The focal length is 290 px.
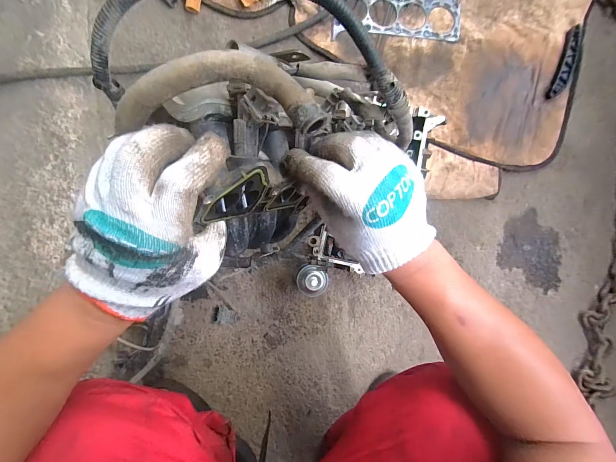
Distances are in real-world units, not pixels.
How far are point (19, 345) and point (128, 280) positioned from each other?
10.2 cm

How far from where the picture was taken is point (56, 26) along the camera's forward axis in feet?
2.068

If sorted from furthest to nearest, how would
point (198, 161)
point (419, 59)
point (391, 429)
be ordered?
1. point (419, 59)
2. point (391, 429)
3. point (198, 161)

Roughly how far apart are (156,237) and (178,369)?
574mm

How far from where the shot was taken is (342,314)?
2.224 ft

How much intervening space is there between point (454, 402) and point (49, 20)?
100.3cm

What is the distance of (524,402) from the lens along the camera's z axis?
10.32 inches

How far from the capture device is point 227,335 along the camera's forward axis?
65.3cm

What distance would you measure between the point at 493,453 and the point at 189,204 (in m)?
0.356

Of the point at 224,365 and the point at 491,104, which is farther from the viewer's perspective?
the point at 491,104

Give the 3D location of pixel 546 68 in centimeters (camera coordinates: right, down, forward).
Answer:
(63.3, -43.3, 77.7)

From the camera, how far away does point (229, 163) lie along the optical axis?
0.719 ft

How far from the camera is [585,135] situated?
773mm

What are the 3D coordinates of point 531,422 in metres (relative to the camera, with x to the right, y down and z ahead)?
(0.198, 0.170, 0.259)

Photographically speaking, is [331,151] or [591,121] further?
[591,121]

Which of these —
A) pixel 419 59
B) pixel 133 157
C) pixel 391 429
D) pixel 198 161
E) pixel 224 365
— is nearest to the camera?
pixel 133 157

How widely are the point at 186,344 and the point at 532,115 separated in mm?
1014

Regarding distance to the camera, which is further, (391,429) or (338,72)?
(391,429)

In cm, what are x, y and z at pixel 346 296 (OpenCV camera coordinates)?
(9.0, 15.4, 68.1)

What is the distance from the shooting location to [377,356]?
67.9 cm

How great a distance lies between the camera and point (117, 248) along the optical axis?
187 millimetres

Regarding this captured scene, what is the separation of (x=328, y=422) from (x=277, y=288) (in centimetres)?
32.2

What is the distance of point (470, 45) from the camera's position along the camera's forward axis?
75.1cm
